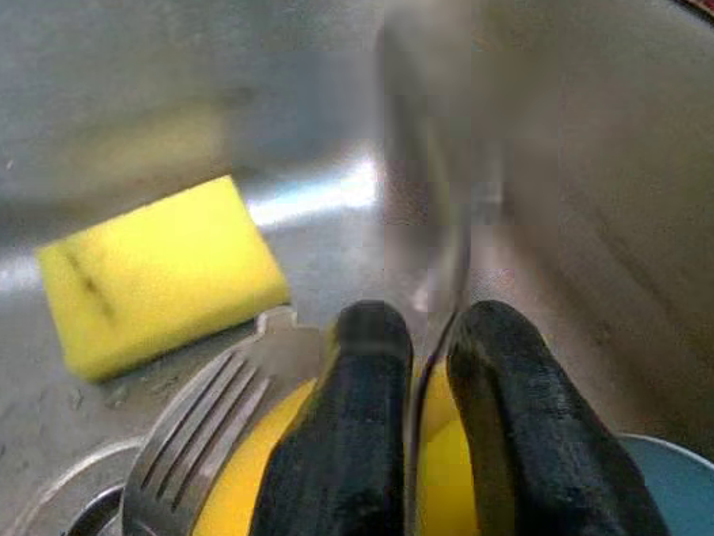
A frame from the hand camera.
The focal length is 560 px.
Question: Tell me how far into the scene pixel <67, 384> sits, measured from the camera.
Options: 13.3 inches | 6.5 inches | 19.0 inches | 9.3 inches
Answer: 9.3 inches

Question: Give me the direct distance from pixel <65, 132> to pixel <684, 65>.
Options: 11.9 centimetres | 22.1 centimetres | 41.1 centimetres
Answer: 22.1 centimetres

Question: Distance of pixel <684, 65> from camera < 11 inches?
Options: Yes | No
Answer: Yes

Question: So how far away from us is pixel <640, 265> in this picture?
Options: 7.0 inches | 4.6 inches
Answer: 7.0 inches

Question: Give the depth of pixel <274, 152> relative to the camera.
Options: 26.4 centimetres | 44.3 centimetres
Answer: 26.4 centimetres

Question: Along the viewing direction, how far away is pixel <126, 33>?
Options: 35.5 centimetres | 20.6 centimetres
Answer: 20.6 centimetres

